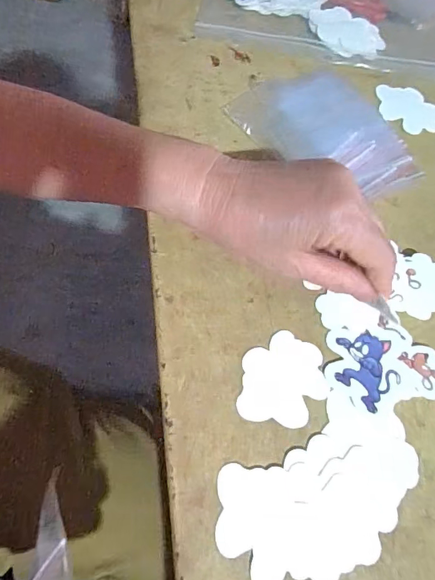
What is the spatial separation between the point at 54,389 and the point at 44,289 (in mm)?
120

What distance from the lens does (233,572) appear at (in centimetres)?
24.9

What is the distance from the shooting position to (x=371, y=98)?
39.2 cm

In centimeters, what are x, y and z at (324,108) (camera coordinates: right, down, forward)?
(9.4, -16.1, 37.4)

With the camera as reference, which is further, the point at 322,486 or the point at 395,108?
the point at 395,108

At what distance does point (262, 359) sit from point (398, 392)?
88mm

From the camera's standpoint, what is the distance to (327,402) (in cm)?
28.6

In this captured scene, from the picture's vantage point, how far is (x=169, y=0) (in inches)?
16.24

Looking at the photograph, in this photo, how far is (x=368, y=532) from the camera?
0.862 ft

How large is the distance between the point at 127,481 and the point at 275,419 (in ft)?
0.43

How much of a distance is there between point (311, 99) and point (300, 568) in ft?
1.13

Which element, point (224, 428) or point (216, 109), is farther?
point (216, 109)

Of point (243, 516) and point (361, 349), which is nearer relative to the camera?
point (243, 516)

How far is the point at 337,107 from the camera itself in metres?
0.38

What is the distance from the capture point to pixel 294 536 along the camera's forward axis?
257mm

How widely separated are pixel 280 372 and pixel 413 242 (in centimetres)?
15.1

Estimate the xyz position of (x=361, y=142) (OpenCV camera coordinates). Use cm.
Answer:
(12.3, -12.7, 36.5)

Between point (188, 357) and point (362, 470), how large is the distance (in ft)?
0.40

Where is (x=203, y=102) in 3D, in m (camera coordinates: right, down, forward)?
(-0.012, -0.164, 0.366)

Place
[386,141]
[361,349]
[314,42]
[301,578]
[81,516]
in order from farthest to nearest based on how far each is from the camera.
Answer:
1. [314,42]
2. [386,141]
3. [81,516]
4. [361,349]
5. [301,578]

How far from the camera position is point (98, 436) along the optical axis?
0.34 meters

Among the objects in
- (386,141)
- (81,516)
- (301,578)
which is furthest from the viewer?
(386,141)

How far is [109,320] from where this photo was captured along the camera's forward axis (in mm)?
465
